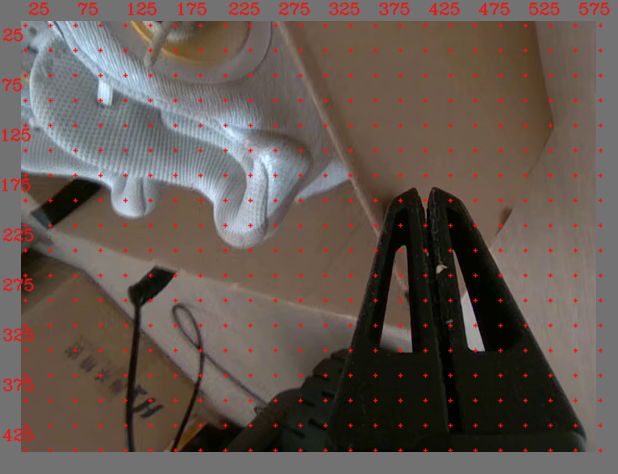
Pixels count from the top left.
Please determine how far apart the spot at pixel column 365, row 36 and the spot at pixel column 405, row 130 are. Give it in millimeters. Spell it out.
Twenty-nine millimetres.
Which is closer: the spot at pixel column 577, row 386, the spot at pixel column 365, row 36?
The spot at pixel column 365, row 36.
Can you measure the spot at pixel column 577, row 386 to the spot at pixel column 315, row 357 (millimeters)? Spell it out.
Three hundred fifty-six millimetres.
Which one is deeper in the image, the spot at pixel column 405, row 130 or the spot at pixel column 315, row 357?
The spot at pixel column 315, row 357.
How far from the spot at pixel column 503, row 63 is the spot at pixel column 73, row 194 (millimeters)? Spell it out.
Three hundred twenty-nine millimetres.
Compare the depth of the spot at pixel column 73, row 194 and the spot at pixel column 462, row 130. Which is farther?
The spot at pixel column 73, row 194.
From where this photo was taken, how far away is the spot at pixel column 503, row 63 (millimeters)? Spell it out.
One hundred seventy-one millimetres.
